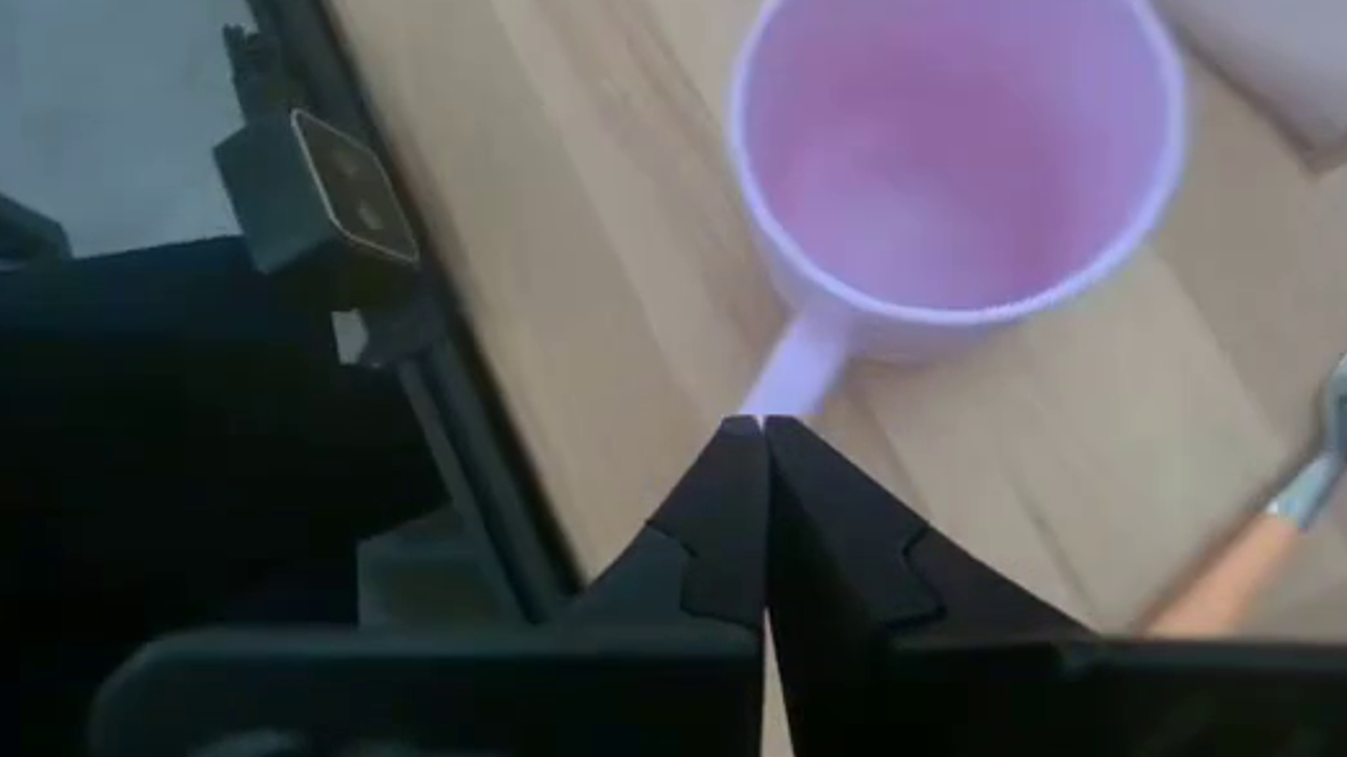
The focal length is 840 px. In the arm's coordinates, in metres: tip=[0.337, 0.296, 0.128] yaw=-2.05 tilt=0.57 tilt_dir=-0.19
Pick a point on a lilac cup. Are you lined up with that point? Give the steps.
Lilac cup: at (961, 127)
Spot straight below the gripper: (797, 468)
Offset right in the image: about 0.047 m
Offset up in the image: about 0.091 m
Image right, in the arm's axes = (cos(yaw), sin(yaw)) = (cos(-2.05), sin(-2.05)) = (-0.461, -0.887)
Image up, in the arm's axes = (-sin(yaw), cos(yaw)) = (0.887, -0.461)
Move = offset right * image right + offset up * image up = 0.047 * (-0.461, -0.887) + 0.091 * (0.887, -0.461) = (0.059, -0.084) m
New position = tip + move = (0.337, 0.296) + (0.059, -0.084) = (0.396, 0.212) m
Length of the move = sqrt(0.059^2 + (-0.084)^2) = 0.103 m
Lined up (within 0.02 m)? 0.103 >= 0.02, so no
